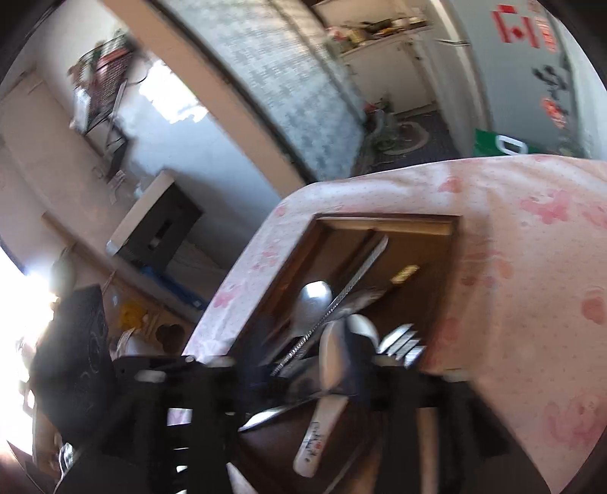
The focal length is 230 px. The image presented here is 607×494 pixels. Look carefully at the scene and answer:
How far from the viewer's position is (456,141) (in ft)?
3.19

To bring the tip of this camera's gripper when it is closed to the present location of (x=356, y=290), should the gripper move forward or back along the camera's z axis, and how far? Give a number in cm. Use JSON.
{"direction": "forward", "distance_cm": 7.5}

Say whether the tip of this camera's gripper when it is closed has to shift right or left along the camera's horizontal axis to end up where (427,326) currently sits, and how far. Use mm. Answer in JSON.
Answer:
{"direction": "right", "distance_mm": 81}

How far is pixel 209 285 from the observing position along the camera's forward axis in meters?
1.13

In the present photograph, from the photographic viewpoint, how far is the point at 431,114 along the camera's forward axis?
1.40 metres

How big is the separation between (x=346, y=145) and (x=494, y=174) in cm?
116.7

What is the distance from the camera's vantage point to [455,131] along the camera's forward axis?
2.944ft

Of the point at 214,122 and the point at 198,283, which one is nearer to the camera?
the point at 214,122

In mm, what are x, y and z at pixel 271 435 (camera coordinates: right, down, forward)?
(-27, 155, 157)

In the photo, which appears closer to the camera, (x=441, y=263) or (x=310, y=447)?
(x=310, y=447)

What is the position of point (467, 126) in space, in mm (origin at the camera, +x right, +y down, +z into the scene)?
(739, -580, 726)

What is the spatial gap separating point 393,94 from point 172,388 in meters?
2.08

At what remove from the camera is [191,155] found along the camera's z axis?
25.62 inches

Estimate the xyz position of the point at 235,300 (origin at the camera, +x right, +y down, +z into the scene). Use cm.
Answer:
(-9.8, 6.5, 32.6)

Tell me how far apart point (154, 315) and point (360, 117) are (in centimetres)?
184.2

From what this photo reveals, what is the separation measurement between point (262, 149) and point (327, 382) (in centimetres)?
66.1

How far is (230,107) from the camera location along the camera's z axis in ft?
1.82

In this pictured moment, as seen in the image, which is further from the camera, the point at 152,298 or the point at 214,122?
the point at 152,298

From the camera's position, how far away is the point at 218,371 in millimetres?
76

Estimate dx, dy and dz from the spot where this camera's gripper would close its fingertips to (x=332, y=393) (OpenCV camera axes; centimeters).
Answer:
(2.0, 6.1, 1.6)

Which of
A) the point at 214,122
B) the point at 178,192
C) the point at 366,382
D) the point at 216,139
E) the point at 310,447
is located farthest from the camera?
the point at 178,192

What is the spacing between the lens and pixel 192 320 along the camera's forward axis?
1177mm

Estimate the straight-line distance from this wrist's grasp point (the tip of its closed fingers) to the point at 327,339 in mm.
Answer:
50

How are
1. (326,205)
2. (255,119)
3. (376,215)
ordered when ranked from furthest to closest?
(255,119), (326,205), (376,215)

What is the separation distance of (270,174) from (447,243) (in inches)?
23.07

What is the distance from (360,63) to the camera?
1316 mm

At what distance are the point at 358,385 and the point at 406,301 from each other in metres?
0.12
